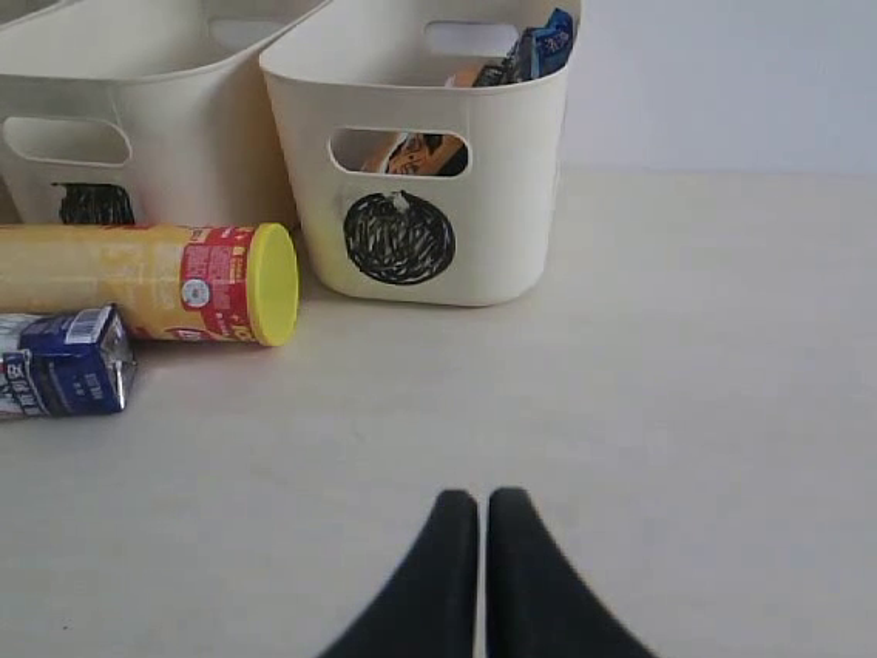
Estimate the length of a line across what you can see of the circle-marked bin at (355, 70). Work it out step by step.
True size ~ 15.9 cm
Edges: (284, 152), (558, 152)
Size in the image = 558 - 284 = 274 px
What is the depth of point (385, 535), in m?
0.339
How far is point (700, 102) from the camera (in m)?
0.626
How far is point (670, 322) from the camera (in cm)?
47.2
